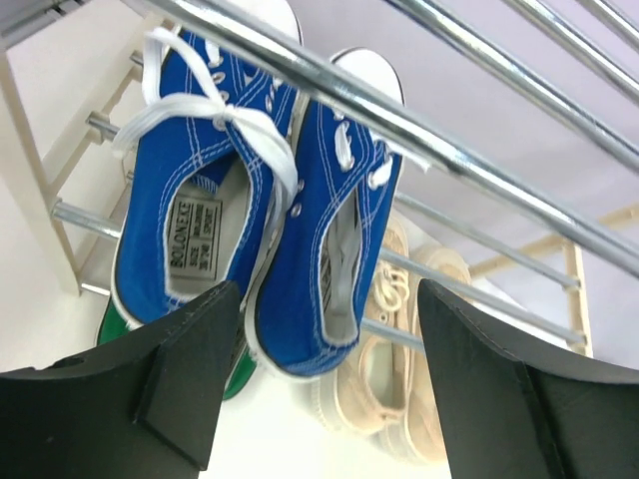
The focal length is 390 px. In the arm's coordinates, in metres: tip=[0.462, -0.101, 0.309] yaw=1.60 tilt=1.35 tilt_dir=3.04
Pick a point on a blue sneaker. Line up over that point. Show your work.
Blue sneaker: at (307, 294)
Going straight down, the gripper lands at: (275, 320)
Gap right in the picture ≈ 0.009 m
Gap up in the picture ≈ 0.009 m
Picture right, in the arm's axes = (cos(yaw), sin(yaw)) = (cos(1.60), sin(1.60)) = (-0.029, 1.000)
Picture up, in the arm's axes = (-sin(yaw), cos(yaw)) = (-1.000, -0.029)
Move = gap right · picture right + gap up · picture up = 0.009 · (-0.029, 1.000) + 0.009 · (-1.000, -0.029) = (-0.009, 0.009) m
New position = tip + move = (0.462, -0.101) + (-0.009, 0.009) = (0.453, -0.092) m
Length of the move = √((-0.009)² + 0.009²) = 0.013 m
Lined up before the move (within 0.02 m)? 0.013 < 0.02, so yes
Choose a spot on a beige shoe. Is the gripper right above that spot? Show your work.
Beige shoe: at (413, 439)
Going straight down, the gripper lands at: (275, 320)
Gap right in the picture ≈ 0.210 m
Gap up in the picture ≈ -0.061 m
Picture right, in the arm's axes = (cos(yaw), sin(yaw)) = (cos(1.60), sin(1.60)) = (-0.029, 1.000)
Picture up, in the arm's axes = (-sin(yaw), cos(yaw)) = (-1.000, -0.029)
Move = gap right · picture right + gap up · picture up = 0.210 · (-0.029, 1.000) + (-0.061) · (-1.000, -0.029) = (0.055, 0.212) m
New position = tip + move = (0.462, -0.101) + (0.055, 0.212) = (0.517, 0.111) m
Length of the move = √(0.055² + 0.212²) = 0.219 m
Lined up (within 0.02 m)? 0.219 ≥ 0.02, so no
